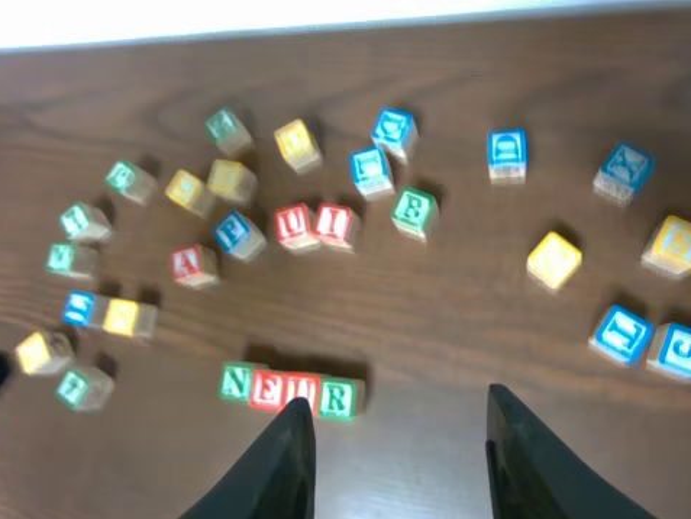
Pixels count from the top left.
Work out how far the surface at (223,136) is from the camera's viewpoint. I need it in m.
0.470 metres

Verify: the surface at (115,338) has smaller depth from the camera than the surface at (496,57). (Y/N)
N

how far away is the surface at (428,200) from the camera in this shot
I need it in m.
0.387 metres

